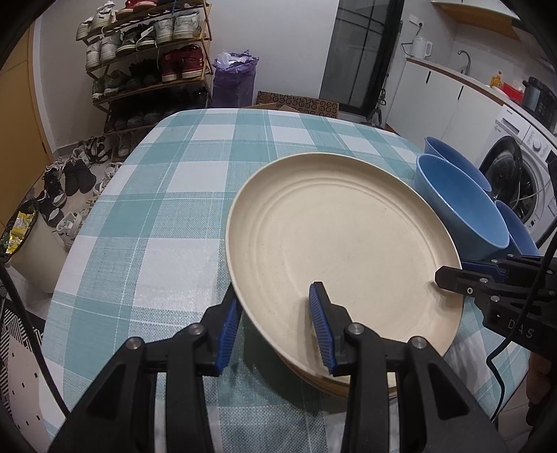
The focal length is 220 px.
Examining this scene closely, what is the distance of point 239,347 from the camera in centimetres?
14.1

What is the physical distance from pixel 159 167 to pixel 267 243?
0.769 feet

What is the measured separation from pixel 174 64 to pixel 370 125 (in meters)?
1.755

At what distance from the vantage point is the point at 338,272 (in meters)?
0.151

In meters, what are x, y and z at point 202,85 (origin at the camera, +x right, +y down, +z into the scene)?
(-0.402, -0.754, 0.922)

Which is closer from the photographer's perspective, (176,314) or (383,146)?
(176,314)

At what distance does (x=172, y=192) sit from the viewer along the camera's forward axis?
24.2 centimetres

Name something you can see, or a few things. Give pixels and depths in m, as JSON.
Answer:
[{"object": "cream plate", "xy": [342, 244], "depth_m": 0.166}, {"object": "desk", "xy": [166, 195], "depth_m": 0.238}]

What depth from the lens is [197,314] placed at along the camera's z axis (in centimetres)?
15.2

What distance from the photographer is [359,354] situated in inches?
2.40

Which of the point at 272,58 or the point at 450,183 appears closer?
the point at 450,183

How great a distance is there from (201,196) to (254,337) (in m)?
0.170

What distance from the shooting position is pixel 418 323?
0.406ft

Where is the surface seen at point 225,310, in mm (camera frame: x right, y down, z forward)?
(-24, 38, 90)

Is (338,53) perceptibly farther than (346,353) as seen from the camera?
Yes

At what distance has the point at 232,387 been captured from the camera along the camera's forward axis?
119 mm

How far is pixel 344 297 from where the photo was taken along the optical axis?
0.139 meters

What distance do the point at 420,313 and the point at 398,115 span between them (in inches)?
83.40
